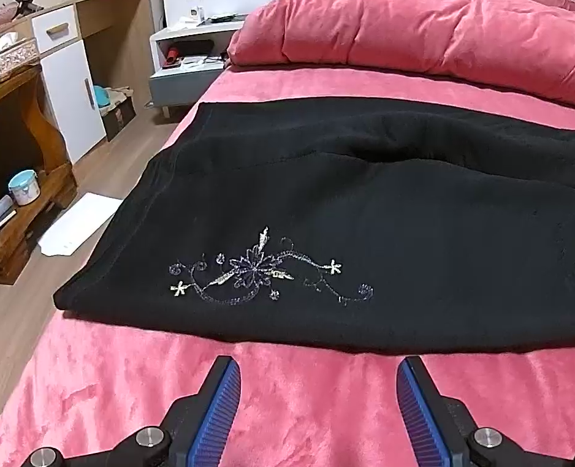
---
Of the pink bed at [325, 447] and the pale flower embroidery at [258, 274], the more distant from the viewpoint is the pale flower embroidery.
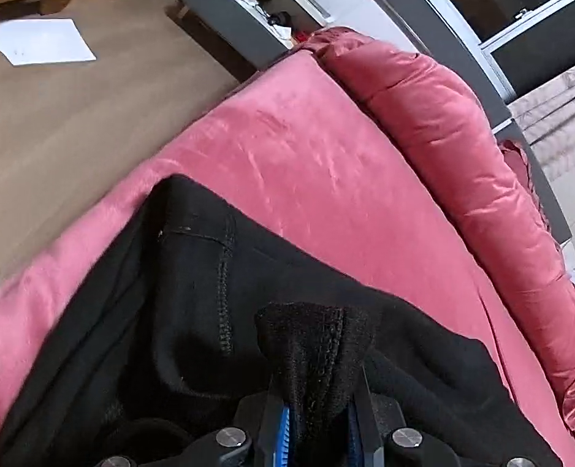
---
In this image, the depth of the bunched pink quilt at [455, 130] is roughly 26.8 in.
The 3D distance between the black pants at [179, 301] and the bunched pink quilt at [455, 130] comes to 27.1 in.
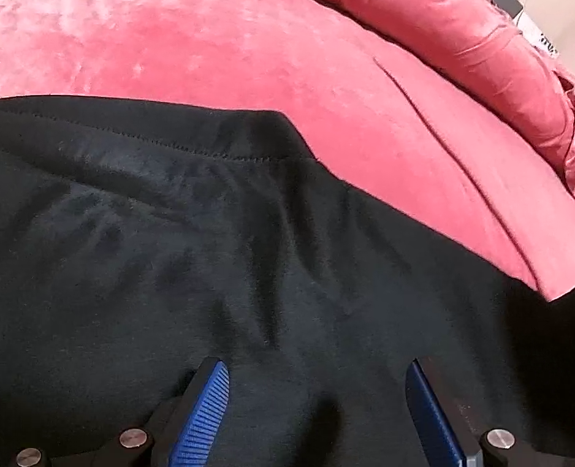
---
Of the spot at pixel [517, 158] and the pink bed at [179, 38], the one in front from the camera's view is the pink bed at [179, 38].
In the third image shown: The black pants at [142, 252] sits 6.1 in from the camera.
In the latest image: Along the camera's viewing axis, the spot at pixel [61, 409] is 4.0 in out.
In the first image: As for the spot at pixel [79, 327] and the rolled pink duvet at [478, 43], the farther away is the rolled pink duvet at [478, 43].
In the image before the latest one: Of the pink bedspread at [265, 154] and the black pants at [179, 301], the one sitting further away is the pink bedspread.
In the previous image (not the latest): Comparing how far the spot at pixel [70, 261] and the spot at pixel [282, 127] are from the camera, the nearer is the spot at pixel [70, 261].
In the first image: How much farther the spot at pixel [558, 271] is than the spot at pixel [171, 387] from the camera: 1.4 in.
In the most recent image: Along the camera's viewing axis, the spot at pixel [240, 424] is 5.2 in out.
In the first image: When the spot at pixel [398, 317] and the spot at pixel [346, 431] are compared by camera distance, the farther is the spot at pixel [398, 317].
